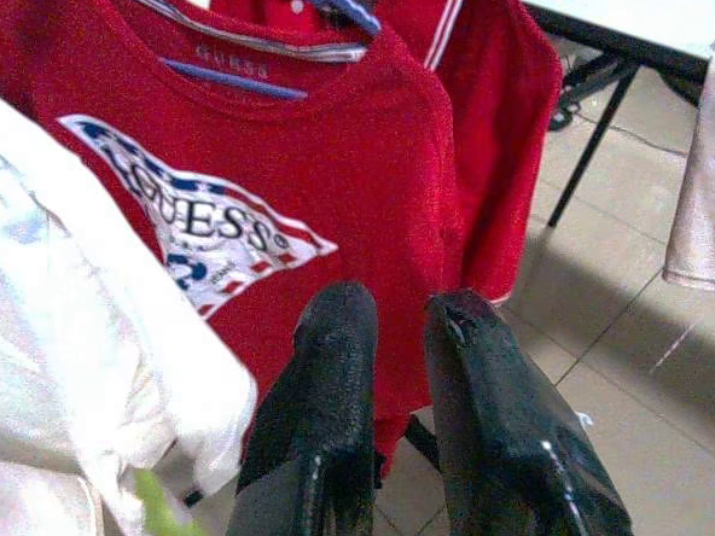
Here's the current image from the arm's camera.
In terms of distance from the camera, does the red T-shirt @ (333, 182) exceed the GUESS triangle logo @ (199, 225)? No.
Give me the depth of the tiled floor @ (645, 376). Round it. 1.00 m.
Tell me how far into the scene the spot at pixel (338, 94) sits, measured from the camera. Round it. 0.26 m.
I'd like the distance from the camera to the spot at pixel (329, 302). Round it. 0.08 m.
how far away is the spot at pixel (429, 216) from the camera in this shot
Round it. 0.29 m.
0.2 m — is the spot at pixel (10, 50) closer than that to the camera? No.
What's the depth of the spot at pixel (524, 129) in this frame? Round it. 0.29 m.
